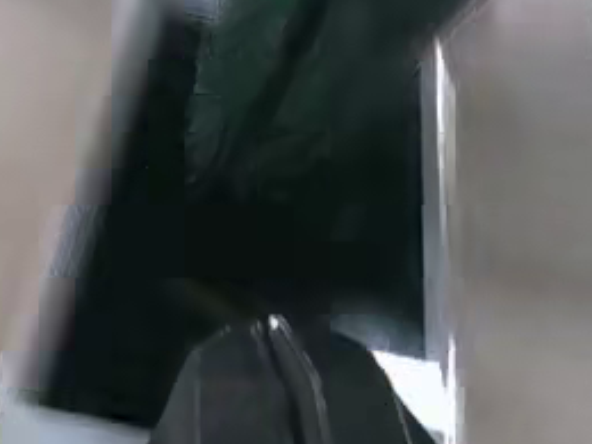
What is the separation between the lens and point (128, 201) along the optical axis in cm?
12.3

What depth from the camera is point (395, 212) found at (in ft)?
0.438

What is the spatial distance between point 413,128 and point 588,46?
2.47 inches

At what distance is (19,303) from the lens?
111mm

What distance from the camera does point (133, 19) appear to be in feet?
0.511

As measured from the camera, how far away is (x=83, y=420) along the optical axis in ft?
0.332

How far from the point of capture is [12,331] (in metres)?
0.108

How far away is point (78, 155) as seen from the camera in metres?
0.129

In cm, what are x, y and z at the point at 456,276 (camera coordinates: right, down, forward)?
(2.3, 0.8, 13.4)

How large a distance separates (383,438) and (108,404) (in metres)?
0.045

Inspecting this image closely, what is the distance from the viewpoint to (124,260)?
116 mm

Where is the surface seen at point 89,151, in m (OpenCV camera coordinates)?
(-0.030, -0.010, 0.130)

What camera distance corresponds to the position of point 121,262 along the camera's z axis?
0.381ft

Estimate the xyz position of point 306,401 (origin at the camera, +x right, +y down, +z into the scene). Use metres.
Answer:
(0.001, 0.015, 0.073)
